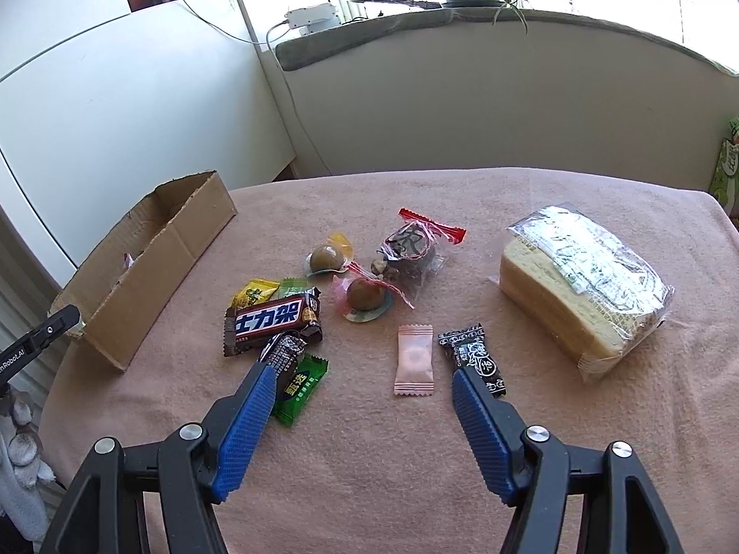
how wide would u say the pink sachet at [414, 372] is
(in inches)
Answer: 0.8 in.
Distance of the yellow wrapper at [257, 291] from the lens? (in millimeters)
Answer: 252 mm.
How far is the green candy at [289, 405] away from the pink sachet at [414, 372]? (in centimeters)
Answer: 7.7 cm.
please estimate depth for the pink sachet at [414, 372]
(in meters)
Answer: 0.176 m.
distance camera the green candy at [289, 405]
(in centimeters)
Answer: 17.7 cm.
